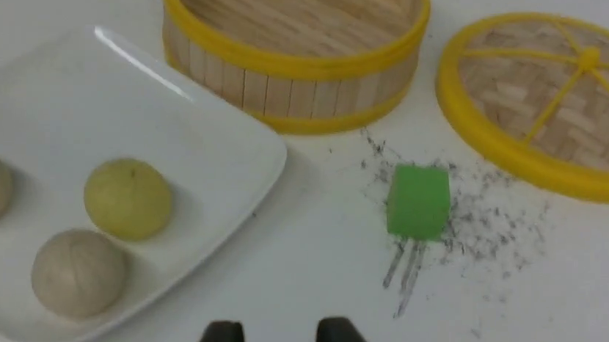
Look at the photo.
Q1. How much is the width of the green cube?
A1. 4.0 cm.

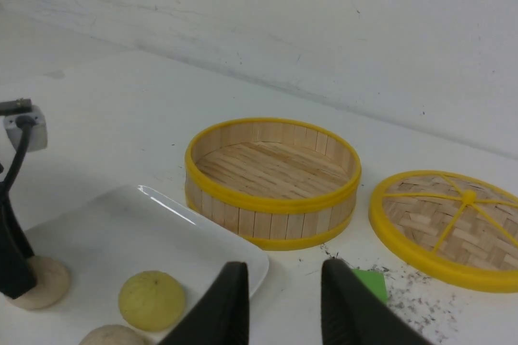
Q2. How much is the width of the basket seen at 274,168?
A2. 20.6 cm.

